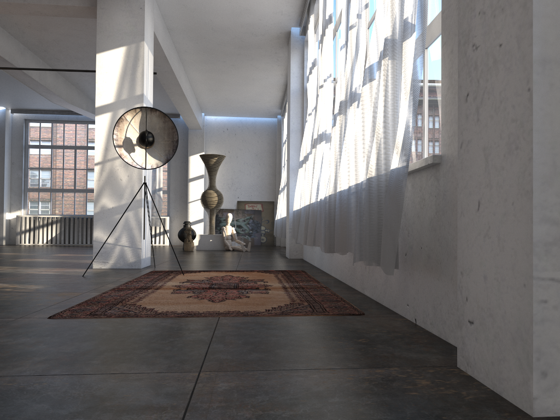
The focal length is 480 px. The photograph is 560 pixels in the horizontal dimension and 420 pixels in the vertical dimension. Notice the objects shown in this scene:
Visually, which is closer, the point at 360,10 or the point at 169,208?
the point at 360,10

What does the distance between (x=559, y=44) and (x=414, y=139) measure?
1.67m

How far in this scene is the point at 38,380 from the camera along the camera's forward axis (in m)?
1.60

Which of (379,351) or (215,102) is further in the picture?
(215,102)

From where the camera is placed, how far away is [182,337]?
2.25m

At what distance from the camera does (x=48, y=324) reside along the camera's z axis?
8.27 feet

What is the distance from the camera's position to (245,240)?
581 inches

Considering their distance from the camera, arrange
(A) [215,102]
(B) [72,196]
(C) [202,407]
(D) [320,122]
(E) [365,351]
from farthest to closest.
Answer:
1. (B) [72,196]
2. (A) [215,102]
3. (D) [320,122]
4. (E) [365,351]
5. (C) [202,407]

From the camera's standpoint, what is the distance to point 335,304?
3.21 meters

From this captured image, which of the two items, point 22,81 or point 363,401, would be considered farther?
point 22,81

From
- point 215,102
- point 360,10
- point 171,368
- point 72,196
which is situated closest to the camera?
point 171,368

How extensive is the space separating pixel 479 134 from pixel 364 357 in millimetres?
945

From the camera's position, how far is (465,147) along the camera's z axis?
175 cm

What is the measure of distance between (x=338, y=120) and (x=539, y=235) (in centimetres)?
293

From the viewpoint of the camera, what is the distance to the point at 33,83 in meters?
10.0

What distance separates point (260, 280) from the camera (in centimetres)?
472

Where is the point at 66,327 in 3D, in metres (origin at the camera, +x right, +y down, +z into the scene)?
(-1.19, 0.54, 2.45)

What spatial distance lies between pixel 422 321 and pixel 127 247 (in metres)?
4.54

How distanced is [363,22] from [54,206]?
1333 cm

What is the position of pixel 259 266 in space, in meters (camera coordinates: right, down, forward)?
(-0.56, 0.62, 6.55)

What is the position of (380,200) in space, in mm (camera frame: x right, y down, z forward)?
(440, -110, 2653)

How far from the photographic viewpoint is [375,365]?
1809 millimetres

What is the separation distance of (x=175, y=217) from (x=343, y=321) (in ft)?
42.3
